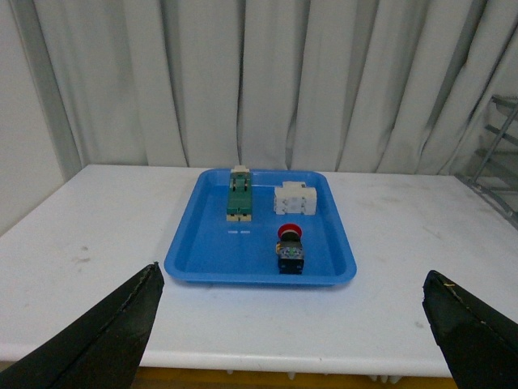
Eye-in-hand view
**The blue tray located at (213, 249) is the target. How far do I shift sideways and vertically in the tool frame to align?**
left by 80 mm, then down by 255 mm

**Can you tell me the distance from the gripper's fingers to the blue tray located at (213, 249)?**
422 mm

